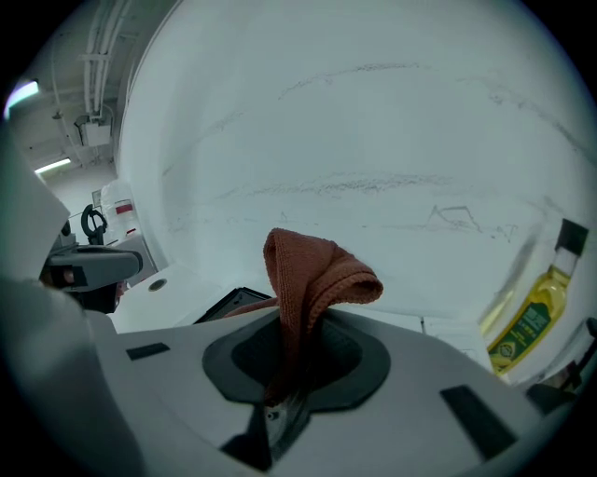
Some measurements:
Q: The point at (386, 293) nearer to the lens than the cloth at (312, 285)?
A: No.
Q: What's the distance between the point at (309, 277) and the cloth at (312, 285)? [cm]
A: 0.6 centimetres.
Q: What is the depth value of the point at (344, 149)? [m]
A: 0.109 metres.
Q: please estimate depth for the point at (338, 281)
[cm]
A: 8.9 centimetres.
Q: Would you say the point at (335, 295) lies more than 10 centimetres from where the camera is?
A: No.
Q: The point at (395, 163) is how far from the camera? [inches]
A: 3.8 inches.
